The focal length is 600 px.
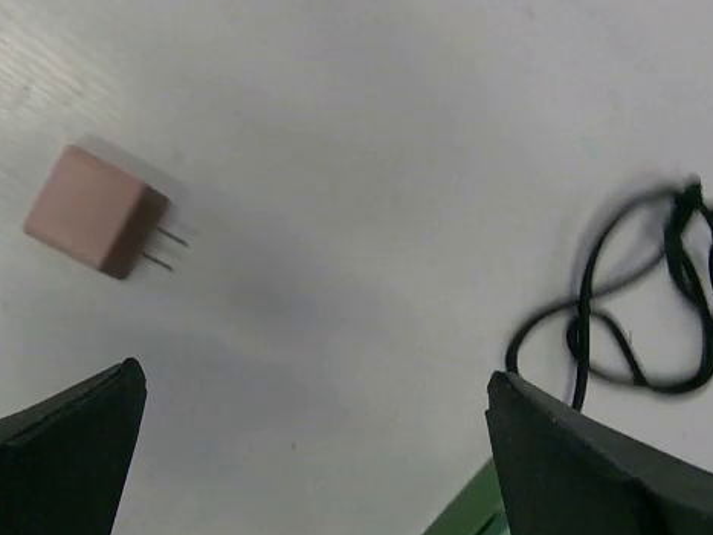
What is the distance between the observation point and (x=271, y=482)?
1.058ft

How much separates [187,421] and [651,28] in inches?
13.91

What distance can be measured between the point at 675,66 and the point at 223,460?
0.36m

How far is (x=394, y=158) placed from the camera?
317 mm

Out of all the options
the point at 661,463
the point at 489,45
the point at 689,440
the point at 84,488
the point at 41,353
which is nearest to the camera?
the point at 661,463

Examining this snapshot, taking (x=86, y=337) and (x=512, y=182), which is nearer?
(x=86, y=337)

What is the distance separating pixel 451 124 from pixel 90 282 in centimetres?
19.9

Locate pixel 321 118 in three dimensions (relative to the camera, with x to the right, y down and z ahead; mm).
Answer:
(-17, -72, 296)

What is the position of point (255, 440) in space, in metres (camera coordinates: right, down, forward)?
(-0.054, 0.093, 0.314)

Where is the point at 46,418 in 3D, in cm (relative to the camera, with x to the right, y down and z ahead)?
(-5.5, 2.7, 10.2)

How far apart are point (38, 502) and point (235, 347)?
0.20 m

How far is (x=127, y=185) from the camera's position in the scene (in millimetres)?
239

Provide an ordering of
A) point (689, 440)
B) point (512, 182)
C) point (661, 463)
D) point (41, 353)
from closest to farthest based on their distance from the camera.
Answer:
point (661, 463) → point (41, 353) → point (512, 182) → point (689, 440)

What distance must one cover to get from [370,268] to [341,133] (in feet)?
0.23

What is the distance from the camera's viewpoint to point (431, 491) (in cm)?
37.2

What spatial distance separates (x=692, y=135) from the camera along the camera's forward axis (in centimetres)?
40.7

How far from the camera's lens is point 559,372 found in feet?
1.30

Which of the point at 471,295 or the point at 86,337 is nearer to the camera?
the point at 86,337

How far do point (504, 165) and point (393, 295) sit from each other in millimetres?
98

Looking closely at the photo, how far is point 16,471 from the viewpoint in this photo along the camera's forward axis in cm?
8.8

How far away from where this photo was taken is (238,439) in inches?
12.19

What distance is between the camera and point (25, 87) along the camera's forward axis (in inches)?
9.49
